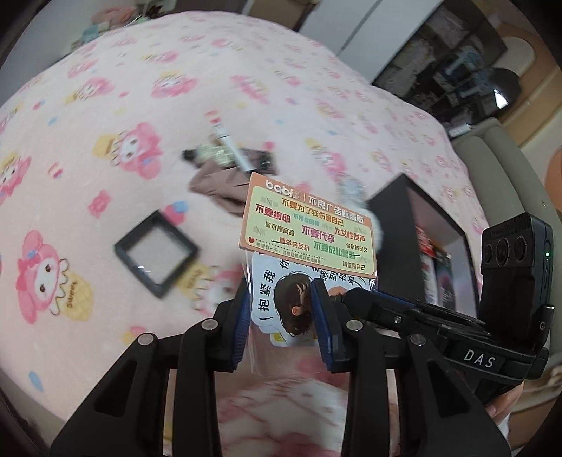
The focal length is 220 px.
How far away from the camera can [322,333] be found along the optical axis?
8.1cm

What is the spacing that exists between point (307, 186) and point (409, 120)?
3.218 ft

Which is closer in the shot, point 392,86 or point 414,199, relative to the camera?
point 414,199

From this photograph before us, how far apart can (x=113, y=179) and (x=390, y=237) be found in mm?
378

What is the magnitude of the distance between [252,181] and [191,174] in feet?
0.547

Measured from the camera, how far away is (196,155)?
0.257 metres

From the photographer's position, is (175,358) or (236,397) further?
(236,397)

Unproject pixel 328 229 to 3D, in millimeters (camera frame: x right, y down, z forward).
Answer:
(31, -1, 137)

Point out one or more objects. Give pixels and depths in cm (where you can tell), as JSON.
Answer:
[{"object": "black box", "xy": [422, 218], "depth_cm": 39.2}, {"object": "sticker pack", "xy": [309, 225], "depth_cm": 13.0}, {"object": "blanket", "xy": [105, 105]}, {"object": "black square case", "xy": [156, 253], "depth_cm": 19.4}]

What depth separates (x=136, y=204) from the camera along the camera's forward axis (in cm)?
19.8

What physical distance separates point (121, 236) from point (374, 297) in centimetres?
22.8

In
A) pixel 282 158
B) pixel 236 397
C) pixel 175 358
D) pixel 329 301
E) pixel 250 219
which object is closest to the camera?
pixel 175 358

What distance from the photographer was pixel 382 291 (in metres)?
0.272

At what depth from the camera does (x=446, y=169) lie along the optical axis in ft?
2.414

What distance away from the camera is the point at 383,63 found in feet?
4.092

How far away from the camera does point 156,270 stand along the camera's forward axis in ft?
0.612

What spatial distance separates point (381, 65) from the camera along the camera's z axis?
49.87 inches

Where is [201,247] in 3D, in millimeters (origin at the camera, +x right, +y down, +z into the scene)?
(-82, 18, 218)
